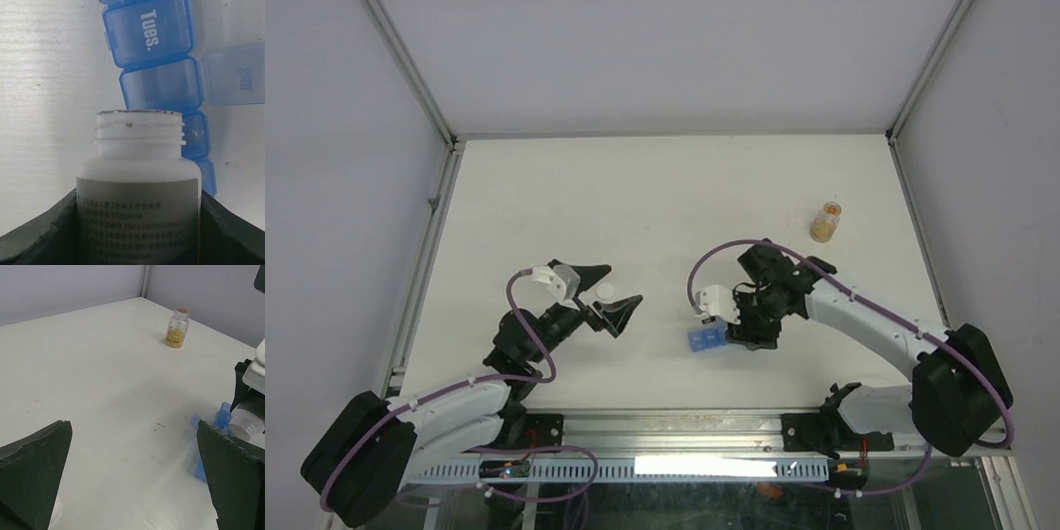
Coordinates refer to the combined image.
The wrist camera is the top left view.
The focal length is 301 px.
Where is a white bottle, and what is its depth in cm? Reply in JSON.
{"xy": [138, 224], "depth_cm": 10.0}
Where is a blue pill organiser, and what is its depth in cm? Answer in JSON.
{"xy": [145, 27], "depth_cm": 13.4}
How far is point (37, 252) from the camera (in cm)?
7.4
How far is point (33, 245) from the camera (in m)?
0.077
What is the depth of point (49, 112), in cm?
17.5
